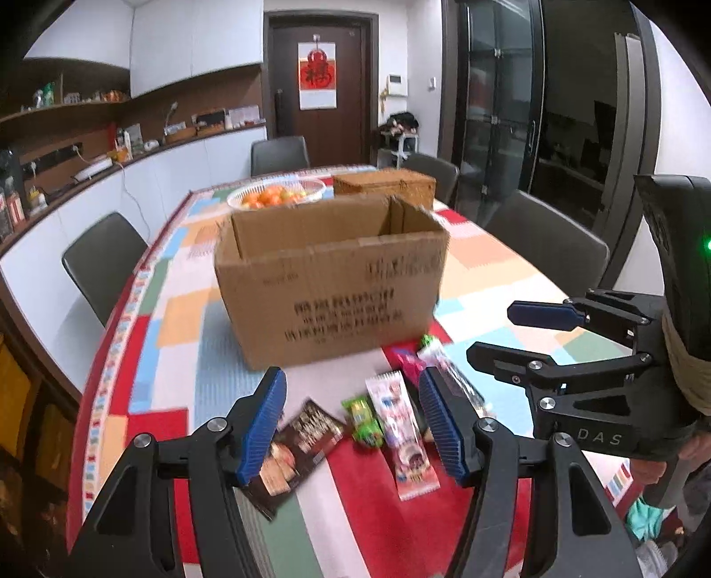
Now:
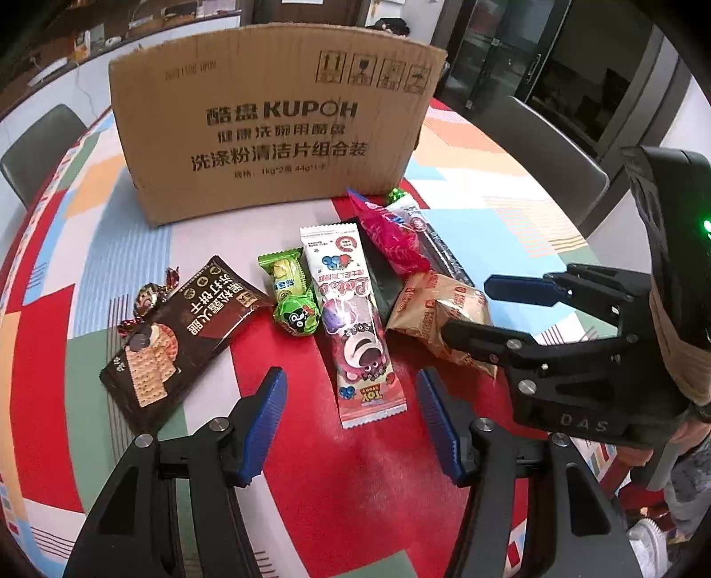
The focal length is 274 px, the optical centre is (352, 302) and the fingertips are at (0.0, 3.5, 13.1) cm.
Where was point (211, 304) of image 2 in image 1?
[312, 432]
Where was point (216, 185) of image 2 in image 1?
[303, 348]
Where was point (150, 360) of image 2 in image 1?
[274, 467]
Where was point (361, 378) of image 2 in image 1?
[410, 470]
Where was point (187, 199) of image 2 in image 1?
[282, 356]
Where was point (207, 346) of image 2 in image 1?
[314, 458]
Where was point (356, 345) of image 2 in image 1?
[406, 450]
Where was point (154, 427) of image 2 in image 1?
[278, 507]
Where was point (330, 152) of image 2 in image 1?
[378, 321]
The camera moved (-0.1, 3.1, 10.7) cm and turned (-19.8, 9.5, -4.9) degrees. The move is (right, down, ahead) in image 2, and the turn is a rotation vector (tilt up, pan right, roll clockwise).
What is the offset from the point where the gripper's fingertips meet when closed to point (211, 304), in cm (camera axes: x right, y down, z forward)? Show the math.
Same point in image 1: (312, 432)
Lens distortion: too large to triangulate
Depth ≈ 14.7 cm
Right of the camera ≈ -8.4 cm
Down from the camera ≈ 0.1 cm
From the fingertips = (right, down, depth) - fingertips = (-8.4, 0.1, 14.7) - (0.0, 3.5, 13.1) = (-8.4, -3.4, 1.6) cm
Would the fingertips close on that exact spot? no
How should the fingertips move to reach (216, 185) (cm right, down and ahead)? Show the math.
Same point in image 1: (303, 348)
Lens distortion: too large to triangulate
Depth ≈ 17.4 cm
Right of the camera ≈ -10.2 cm
Down from the camera ≈ -8.8 cm
From the fingertips = (right, down, depth) - fingertips = (-10.2, -8.8, 17.4) - (0.0, 3.5, 13.1) = (-10.2, -12.3, 4.3) cm
Would the fingertips close on that exact spot? no
